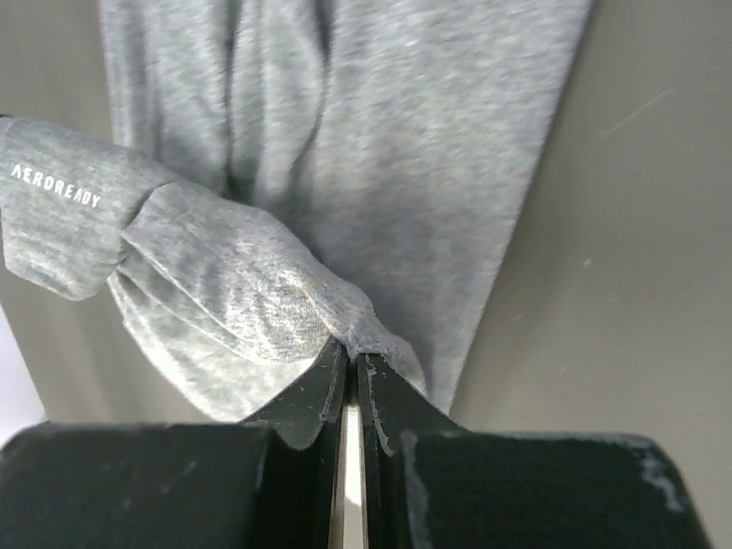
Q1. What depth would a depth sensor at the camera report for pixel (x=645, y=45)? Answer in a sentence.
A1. It's 12.6cm away.

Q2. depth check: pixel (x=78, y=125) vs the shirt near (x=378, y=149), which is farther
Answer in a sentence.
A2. Pixel (x=78, y=125) lies farther out.

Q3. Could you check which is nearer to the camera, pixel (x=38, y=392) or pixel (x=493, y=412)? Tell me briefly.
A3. Looks like pixel (x=493, y=412).

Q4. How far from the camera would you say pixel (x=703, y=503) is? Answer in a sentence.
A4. Its depth is about 15.8cm.

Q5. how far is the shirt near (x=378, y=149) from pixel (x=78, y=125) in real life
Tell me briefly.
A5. Roughly 24.3cm.

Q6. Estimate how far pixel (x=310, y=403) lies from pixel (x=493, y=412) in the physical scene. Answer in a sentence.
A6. It comes to 13.2cm.

